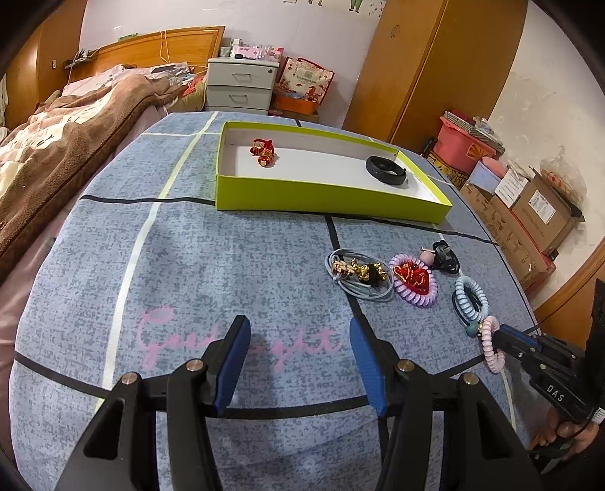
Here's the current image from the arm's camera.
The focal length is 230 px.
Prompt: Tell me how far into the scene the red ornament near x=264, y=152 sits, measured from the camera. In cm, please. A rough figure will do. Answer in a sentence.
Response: The depth of the red ornament near x=264, y=152 is 25 centimetres.

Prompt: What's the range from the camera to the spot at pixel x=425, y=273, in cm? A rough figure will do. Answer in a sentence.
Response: The distance between the camera and the spot at pixel x=425, y=273 comes out to 18 centimetres.

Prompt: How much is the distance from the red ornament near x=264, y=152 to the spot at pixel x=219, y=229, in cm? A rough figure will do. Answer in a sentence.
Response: From the red ornament near x=264, y=152 to the spot at pixel x=219, y=229 it is 13 centimetres.

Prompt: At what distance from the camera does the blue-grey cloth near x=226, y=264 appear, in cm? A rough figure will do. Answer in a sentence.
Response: The blue-grey cloth near x=226, y=264 appears at a camera distance of 16 centimetres.

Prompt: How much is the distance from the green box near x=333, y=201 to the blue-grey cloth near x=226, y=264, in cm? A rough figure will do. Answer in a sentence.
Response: Going straight from the green box near x=333, y=201 to the blue-grey cloth near x=226, y=264 covers 11 centimetres.

